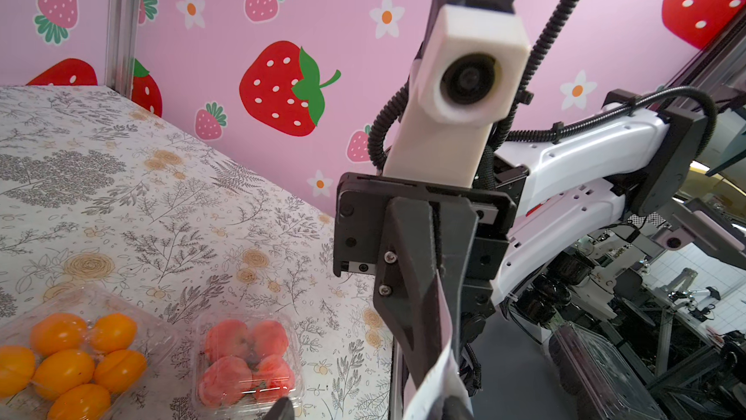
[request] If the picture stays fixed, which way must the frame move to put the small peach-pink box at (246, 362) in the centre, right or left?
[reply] Left
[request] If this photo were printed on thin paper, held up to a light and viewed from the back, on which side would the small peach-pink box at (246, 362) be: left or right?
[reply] Right
